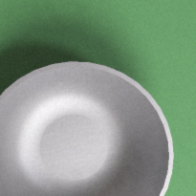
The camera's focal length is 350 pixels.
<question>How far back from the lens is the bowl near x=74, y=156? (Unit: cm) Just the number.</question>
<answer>28.3</answer>
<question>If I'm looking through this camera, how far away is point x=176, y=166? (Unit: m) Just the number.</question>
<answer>0.296</answer>
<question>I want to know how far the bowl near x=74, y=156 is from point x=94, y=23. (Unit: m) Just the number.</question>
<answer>0.105</answer>
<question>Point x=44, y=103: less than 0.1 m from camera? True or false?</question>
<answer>false</answer>
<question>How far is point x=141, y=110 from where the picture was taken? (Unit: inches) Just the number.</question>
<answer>10.4</answer>
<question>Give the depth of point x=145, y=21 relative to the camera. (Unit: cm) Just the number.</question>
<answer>27.9</answer>
